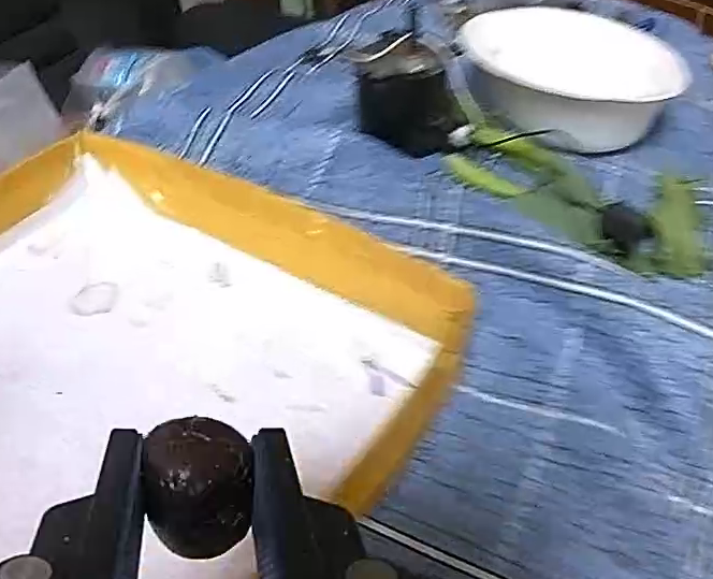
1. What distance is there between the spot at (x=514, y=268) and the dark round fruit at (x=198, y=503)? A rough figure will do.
22cm
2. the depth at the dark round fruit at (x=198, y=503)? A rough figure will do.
10cm
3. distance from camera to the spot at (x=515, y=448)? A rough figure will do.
24cm
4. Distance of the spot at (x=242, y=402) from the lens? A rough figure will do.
25cm
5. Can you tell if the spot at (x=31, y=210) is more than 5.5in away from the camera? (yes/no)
Yes
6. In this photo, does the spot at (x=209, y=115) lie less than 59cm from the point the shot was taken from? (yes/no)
Yes
